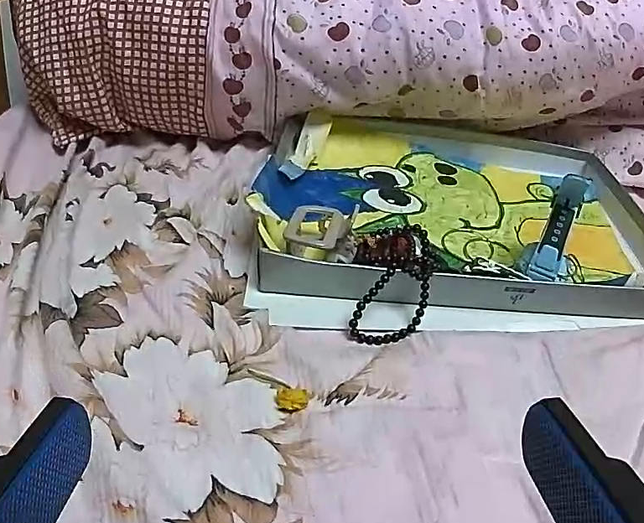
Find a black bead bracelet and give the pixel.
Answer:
[387,293]

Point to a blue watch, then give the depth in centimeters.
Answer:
[550, 244], 36.1 centimeters

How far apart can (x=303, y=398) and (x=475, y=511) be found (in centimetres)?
11.2

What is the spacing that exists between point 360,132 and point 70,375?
390mm

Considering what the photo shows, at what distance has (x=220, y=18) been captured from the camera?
445 millimetres

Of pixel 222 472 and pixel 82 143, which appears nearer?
pixel 222 472

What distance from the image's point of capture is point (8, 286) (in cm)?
30.1

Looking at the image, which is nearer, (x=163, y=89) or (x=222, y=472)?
(x=222, y=472)

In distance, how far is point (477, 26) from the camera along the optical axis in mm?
444

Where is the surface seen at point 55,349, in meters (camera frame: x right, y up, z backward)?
(-0.150, -0.051, -0.261)

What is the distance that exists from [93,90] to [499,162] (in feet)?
1.444

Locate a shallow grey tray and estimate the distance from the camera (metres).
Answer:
[466, 296], 0.349 metres

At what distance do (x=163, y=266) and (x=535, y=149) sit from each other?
415 millimetres

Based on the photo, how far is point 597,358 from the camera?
318 mm

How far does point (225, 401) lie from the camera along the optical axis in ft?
0.895

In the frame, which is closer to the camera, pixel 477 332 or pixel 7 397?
pixel 7 397

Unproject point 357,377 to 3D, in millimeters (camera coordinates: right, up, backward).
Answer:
(21, -68, -295)

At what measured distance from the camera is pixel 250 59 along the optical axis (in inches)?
17.69

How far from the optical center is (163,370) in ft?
0.930

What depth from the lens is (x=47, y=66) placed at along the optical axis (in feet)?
1.479

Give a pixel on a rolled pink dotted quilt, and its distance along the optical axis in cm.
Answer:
(382,26), 44.1 cm
